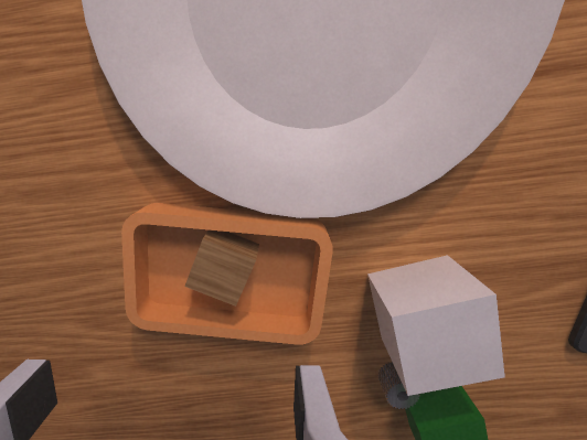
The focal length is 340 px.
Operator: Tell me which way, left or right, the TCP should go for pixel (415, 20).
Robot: right
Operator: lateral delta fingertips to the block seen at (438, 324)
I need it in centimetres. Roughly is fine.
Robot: 13 right
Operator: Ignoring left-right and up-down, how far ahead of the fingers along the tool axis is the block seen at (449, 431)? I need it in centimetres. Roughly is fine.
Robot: 8
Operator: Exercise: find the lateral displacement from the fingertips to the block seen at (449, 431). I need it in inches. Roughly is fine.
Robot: 6 right
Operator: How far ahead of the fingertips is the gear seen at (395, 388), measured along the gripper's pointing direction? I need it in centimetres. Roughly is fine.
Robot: 10
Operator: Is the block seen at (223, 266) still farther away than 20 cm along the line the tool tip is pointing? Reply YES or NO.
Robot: NO
